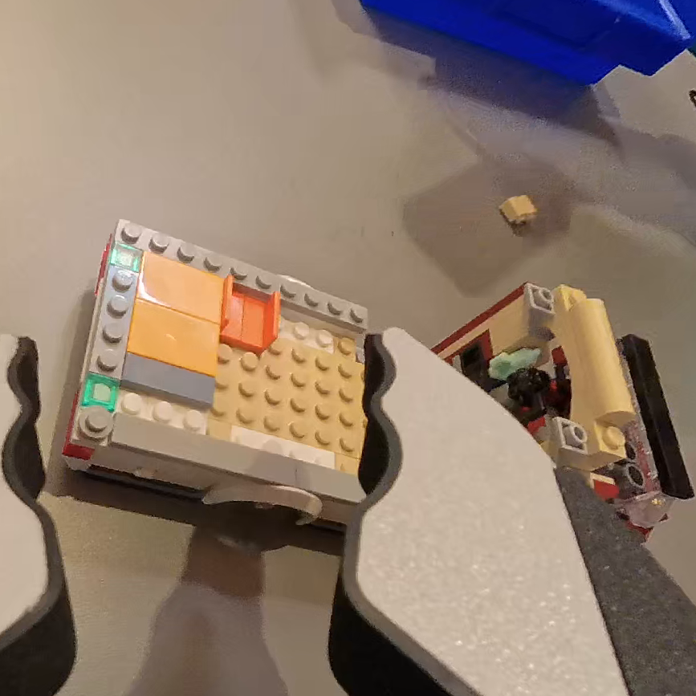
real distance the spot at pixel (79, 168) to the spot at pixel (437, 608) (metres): 0.181
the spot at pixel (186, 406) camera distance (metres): 0.154
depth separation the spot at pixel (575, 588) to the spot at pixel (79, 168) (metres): 0.120
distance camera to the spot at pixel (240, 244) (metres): 0.226
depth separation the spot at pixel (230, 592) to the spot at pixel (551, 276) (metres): 0.168
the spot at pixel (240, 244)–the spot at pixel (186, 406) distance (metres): 0.087
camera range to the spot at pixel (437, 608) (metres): 0.073
